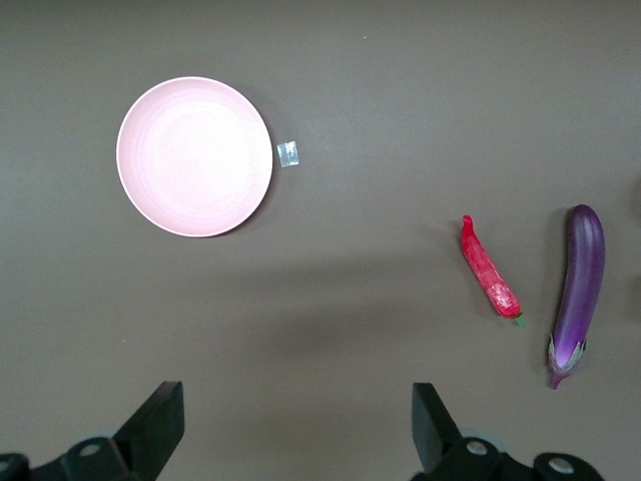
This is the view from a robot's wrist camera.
Operator: Determine where the red chili pepper lies with respect to the gripper's fingertips, reporting x, y, z in millimeters with camera axes x right, y up, z backward.
Robot: 250, -17, -342
